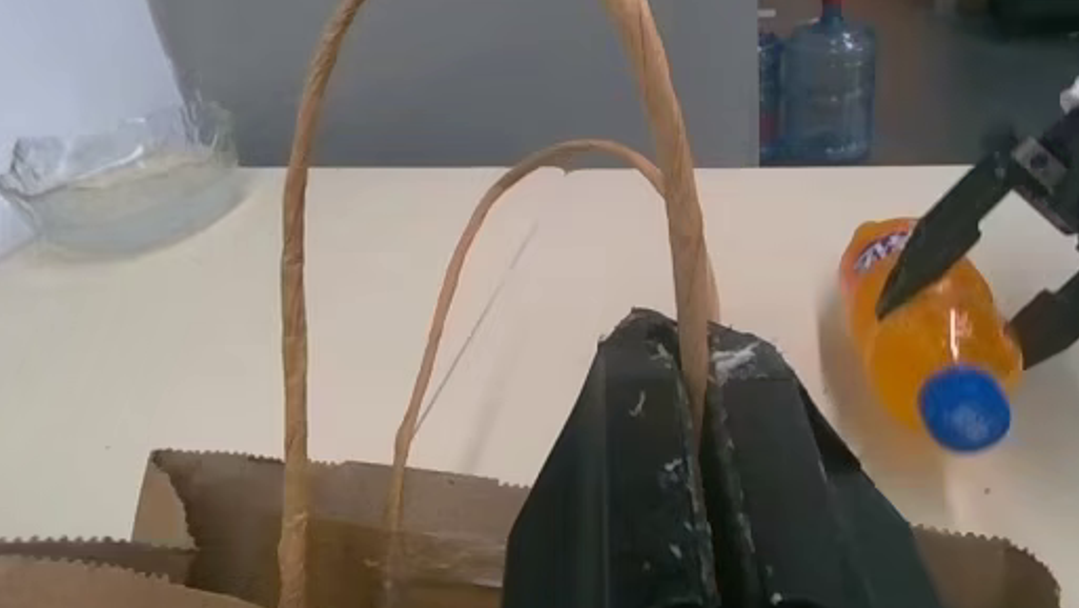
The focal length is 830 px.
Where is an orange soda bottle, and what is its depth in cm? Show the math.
Position in the image: (939, 358)
Edges: (865, 366), (993, 302)
Span in the image = √((993 - 865)² + (366 - 302)²) = 143 px
True span ≈ 5.4 cm
Distance = focal length · true span / span in the image = 830 · 5.4 / 143 = 31.3 cm
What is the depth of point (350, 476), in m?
0.149
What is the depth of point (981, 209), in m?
0.301
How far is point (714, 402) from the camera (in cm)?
7.3
